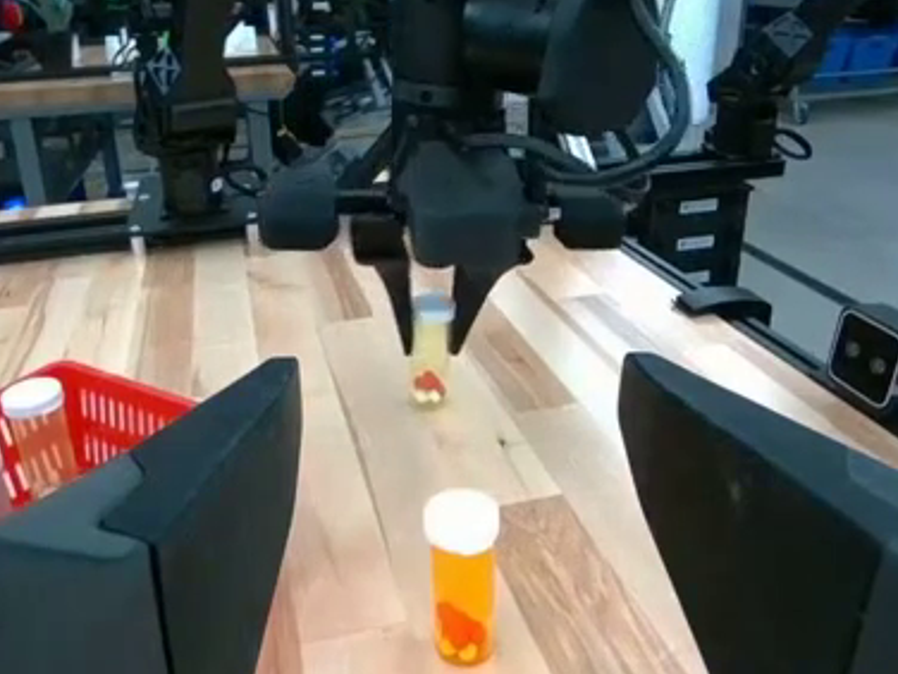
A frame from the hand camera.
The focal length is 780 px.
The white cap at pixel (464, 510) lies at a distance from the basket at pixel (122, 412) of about 7.7 inches.
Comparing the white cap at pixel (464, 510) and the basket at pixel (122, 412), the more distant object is the basket.
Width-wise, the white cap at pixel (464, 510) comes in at 1.0 inches.
